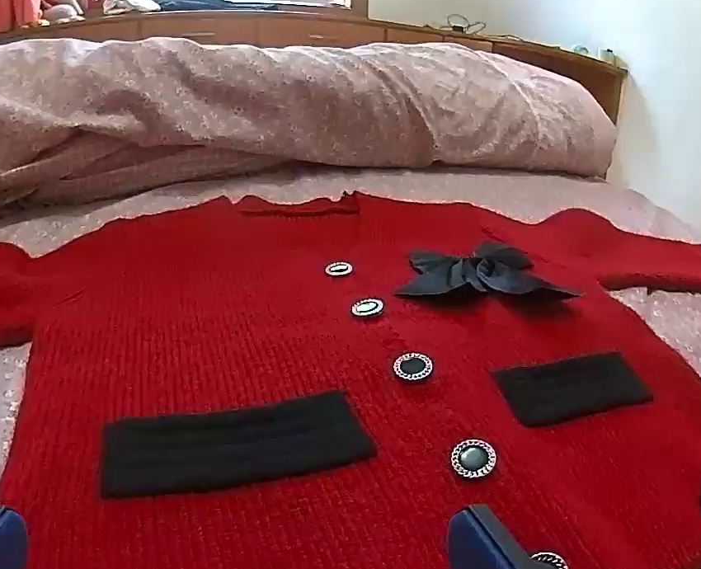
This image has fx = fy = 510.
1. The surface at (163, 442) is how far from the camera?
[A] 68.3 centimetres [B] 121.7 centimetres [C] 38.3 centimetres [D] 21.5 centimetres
D
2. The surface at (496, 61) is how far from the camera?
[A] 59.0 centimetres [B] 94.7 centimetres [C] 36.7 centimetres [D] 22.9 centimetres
B
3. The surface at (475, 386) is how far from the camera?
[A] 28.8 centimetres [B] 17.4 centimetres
A
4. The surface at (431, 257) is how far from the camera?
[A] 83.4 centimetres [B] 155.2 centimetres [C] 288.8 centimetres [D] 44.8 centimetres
D
